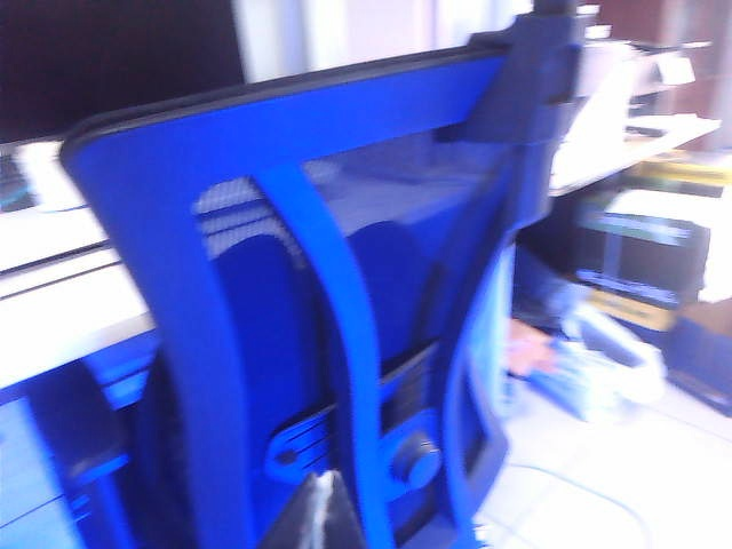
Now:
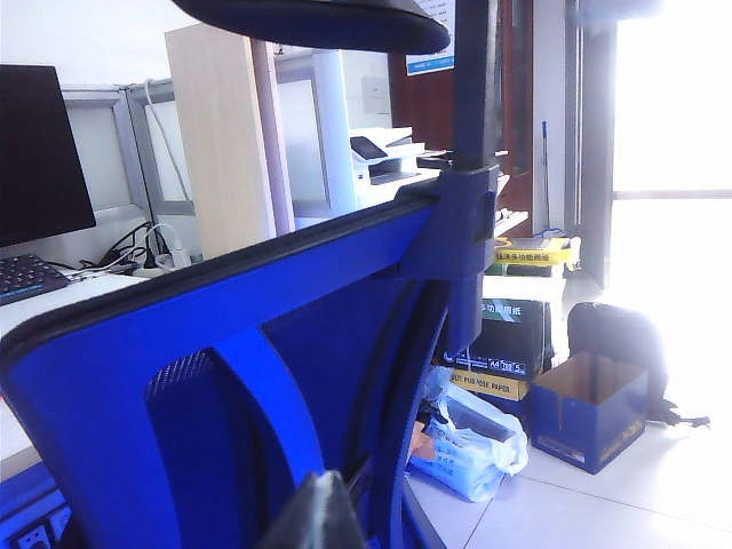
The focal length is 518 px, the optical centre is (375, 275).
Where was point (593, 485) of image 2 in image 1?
[727, 429]
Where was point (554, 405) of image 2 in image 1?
[699, 340]
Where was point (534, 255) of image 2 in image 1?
[708, 172]
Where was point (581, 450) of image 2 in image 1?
[722, 391]
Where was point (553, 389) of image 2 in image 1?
[701, 324]
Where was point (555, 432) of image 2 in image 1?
[694, 369]
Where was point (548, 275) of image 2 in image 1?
[718, 195]
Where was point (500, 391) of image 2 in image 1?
[638, 318]
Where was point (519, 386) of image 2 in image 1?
[662, 315]
